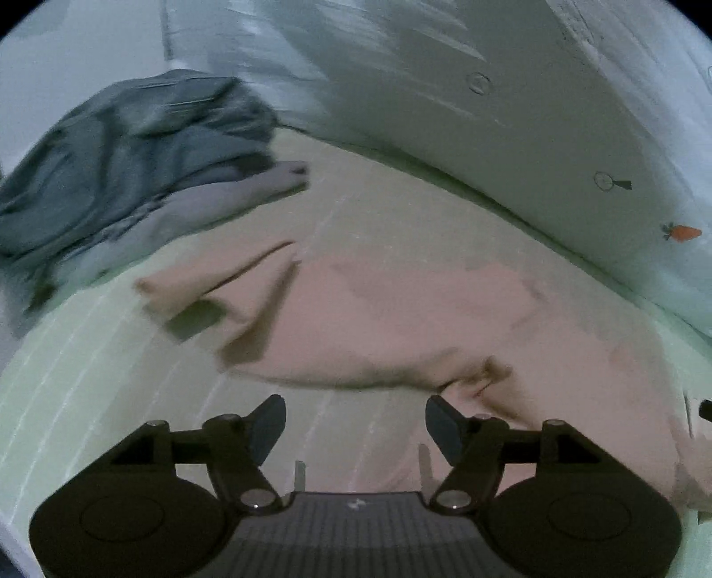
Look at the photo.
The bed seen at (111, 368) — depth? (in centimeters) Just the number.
21.2

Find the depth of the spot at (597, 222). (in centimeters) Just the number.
34.1

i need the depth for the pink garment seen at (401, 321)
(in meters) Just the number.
0.287

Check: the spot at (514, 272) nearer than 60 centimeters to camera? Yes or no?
yes

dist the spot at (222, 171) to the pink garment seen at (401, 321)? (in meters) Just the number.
0.252

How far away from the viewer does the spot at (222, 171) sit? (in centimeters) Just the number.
32.0

